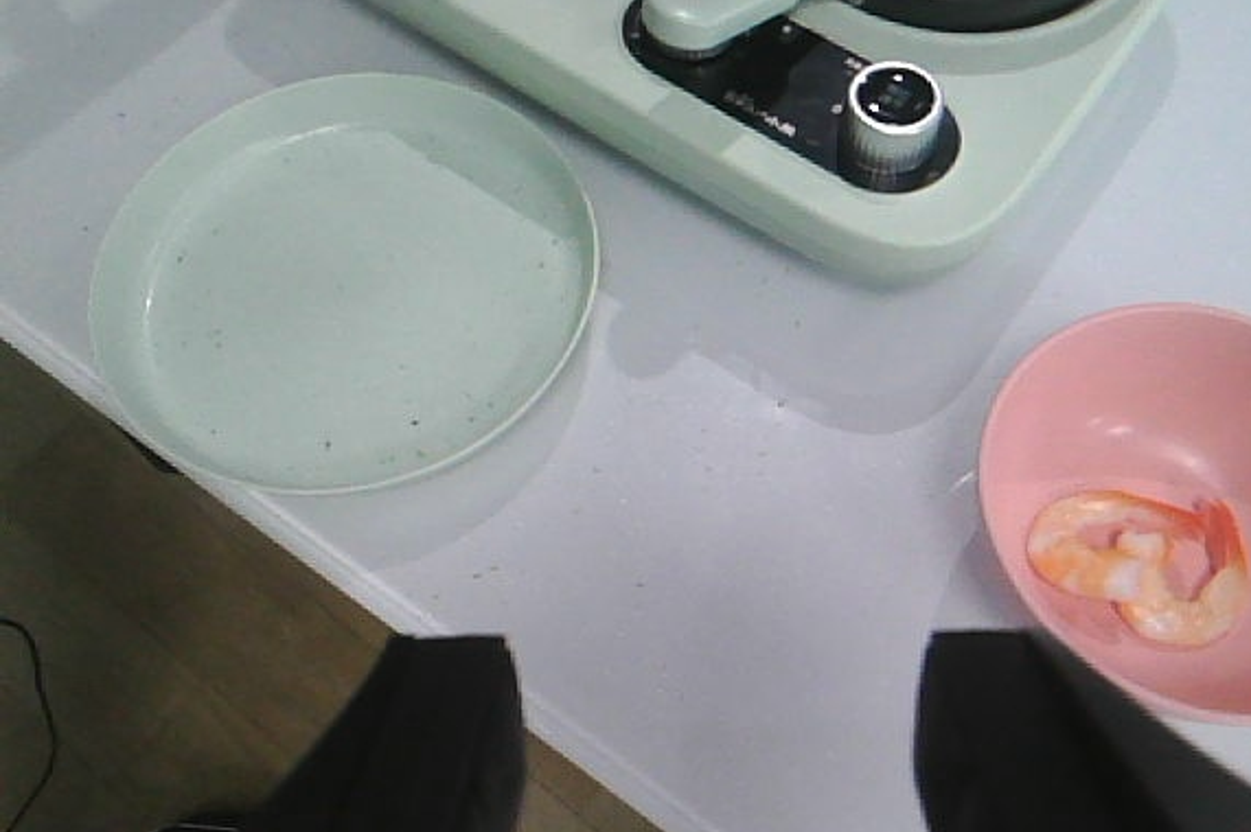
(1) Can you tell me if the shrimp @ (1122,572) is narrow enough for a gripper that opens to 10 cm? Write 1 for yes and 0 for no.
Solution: 1
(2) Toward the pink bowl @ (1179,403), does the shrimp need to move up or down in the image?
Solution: Up
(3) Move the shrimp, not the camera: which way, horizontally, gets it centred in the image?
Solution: Left
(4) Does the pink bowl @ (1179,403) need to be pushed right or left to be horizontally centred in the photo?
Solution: Left
